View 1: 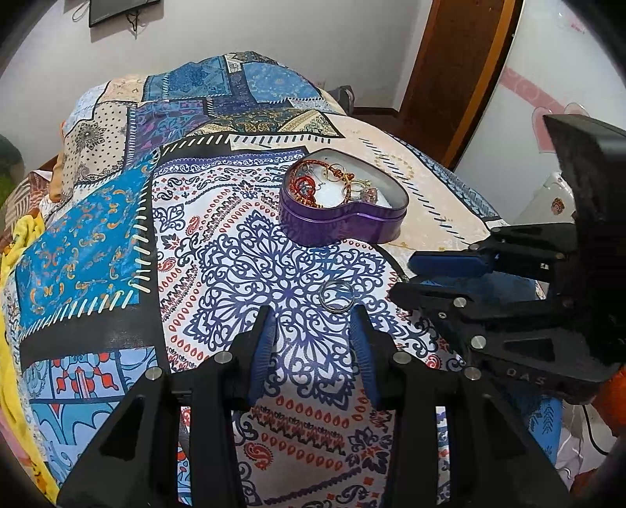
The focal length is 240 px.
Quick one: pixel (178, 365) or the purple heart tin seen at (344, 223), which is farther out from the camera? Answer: My answer is the purple heart tin seen at (344, 223).
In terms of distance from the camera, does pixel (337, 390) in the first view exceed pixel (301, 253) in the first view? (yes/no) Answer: no
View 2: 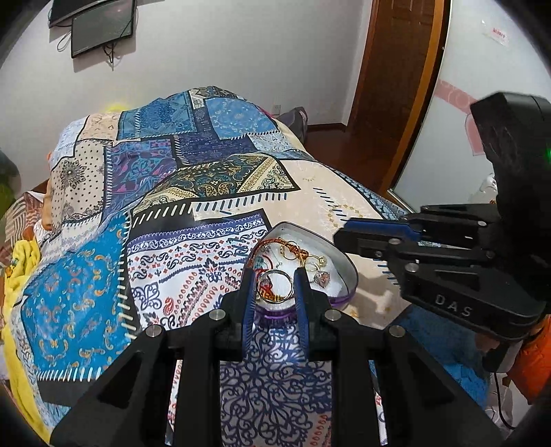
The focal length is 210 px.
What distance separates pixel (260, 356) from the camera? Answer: I'd estimate 5.6 inches.
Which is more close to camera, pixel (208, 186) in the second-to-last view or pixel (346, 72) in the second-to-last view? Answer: Pixel (208, 186) in the second-to-last view is closer.
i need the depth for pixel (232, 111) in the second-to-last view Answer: Approximately 18.8 inches.
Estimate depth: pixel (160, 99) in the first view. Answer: 17.5 inches.
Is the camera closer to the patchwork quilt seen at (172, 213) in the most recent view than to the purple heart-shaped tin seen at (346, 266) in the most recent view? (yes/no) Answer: no
